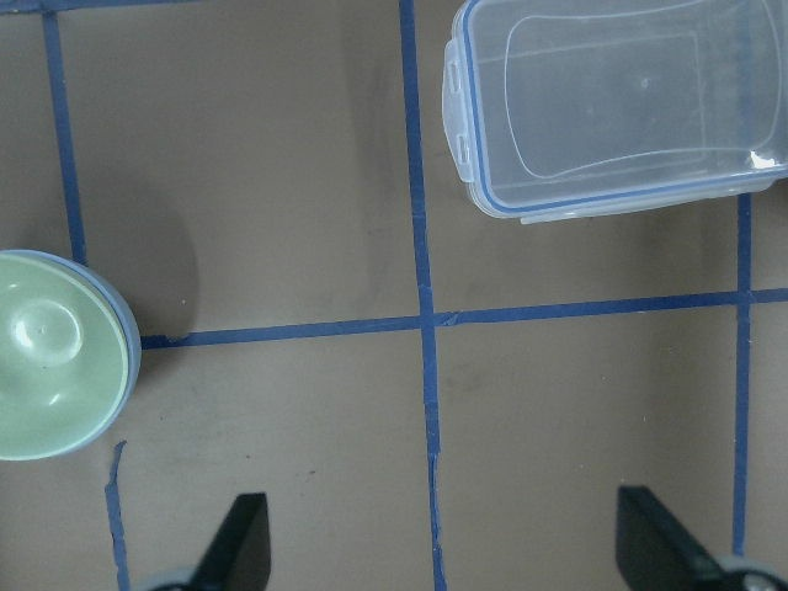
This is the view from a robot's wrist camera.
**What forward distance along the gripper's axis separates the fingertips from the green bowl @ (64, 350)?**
0.247 metres

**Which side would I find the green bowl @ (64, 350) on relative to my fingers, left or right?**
left

